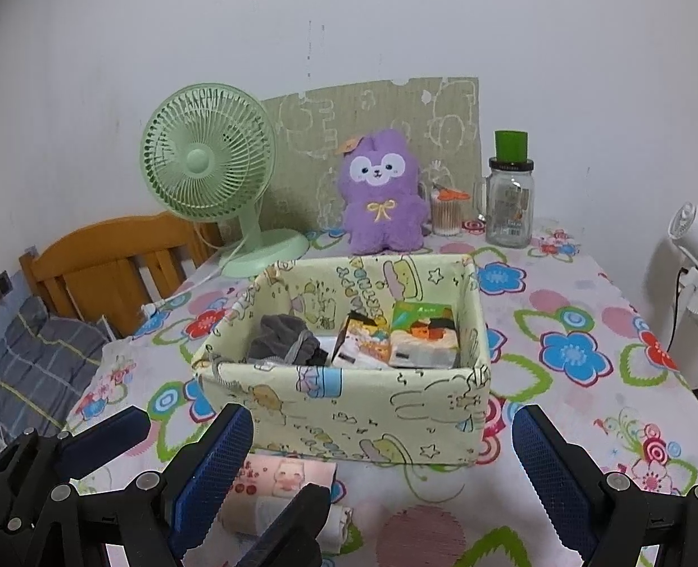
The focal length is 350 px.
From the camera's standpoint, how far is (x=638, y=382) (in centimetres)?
23.4

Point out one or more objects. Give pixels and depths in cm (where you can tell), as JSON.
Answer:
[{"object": "tablecloth", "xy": [570, 434]}, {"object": "jar", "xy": [510, 204], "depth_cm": 47.8}, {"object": "green fan", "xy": [208, 164], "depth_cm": 43.5}]

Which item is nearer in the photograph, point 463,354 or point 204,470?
point 204,470

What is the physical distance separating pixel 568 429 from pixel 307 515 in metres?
0.23

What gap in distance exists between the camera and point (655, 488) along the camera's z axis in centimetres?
14.3

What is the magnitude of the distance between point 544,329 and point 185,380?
1.325 feet

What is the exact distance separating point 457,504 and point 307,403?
12.4 centimetres

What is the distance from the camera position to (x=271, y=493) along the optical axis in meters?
0.21

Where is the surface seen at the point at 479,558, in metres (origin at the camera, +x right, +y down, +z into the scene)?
(0.077, 0.169, 0.151)

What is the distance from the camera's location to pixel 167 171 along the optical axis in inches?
17.61

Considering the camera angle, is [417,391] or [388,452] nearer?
[417,391]

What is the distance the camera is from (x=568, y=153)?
535 millimetres

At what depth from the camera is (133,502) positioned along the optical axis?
0.06 meters

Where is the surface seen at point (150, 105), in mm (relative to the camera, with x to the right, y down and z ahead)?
(-453, -406, 610)

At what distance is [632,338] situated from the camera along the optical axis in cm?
28.5

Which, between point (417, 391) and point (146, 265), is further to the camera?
point (146, 265)

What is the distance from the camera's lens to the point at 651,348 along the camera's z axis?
0.26 metres

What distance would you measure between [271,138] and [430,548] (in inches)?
19.50
